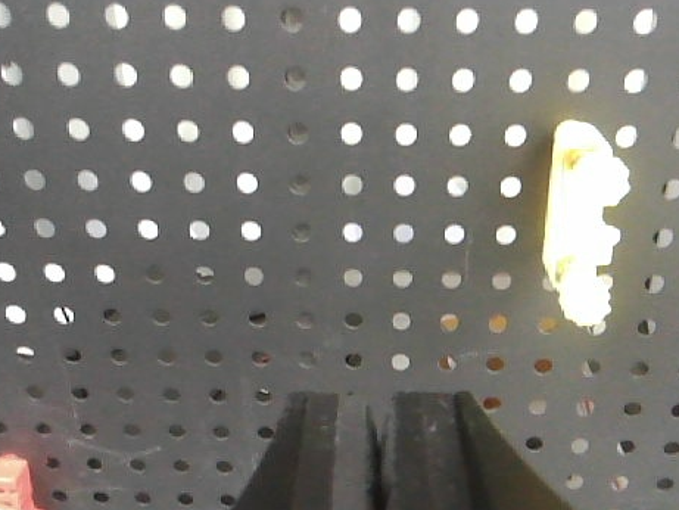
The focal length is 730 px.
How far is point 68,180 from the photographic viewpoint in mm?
232

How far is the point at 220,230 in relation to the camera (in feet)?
0.771

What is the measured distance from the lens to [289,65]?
212 mm

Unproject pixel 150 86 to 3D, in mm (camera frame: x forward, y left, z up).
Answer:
(217, 55, 49)

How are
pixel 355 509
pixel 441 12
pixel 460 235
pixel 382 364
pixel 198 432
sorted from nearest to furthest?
pixel 355 509 < pixel 441 12 < pixel 460 235 < pixel 382 364 < pixel 198 432

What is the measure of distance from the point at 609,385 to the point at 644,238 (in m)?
0.056

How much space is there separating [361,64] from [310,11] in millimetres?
20

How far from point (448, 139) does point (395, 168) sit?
0.060 feet

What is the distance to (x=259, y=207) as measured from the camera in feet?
0.756

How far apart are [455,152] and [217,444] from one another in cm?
14.1

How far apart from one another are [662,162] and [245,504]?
0.178 metres

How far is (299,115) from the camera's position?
217mm

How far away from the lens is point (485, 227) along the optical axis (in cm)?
22.7

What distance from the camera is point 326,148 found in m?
0.221

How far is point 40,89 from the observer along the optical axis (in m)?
0.221

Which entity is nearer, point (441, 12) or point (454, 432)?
point (454, 432)

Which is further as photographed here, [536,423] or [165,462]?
[165,462]

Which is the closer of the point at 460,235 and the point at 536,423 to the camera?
the point at 460,235

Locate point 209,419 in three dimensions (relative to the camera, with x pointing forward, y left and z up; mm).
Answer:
(269, 47, -60)

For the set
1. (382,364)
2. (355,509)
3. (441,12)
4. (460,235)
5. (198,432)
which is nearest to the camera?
(355,509)

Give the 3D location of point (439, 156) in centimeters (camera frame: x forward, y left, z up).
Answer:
(21.9, -3.0, 3.0)

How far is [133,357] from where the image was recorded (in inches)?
10.22

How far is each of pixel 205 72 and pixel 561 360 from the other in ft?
0.485
